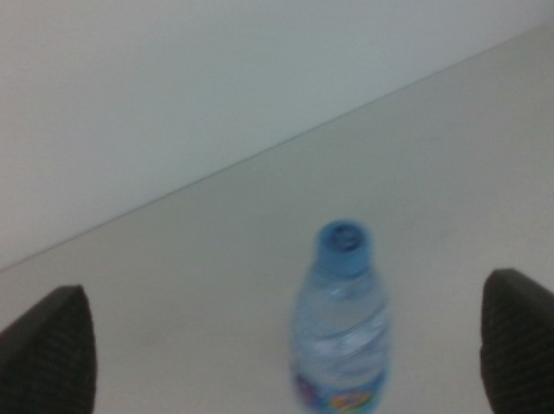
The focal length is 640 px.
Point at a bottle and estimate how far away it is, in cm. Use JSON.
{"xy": [340, 317], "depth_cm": 36.6}
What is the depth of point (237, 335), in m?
0.505
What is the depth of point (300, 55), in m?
0.629
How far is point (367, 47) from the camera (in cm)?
66.9
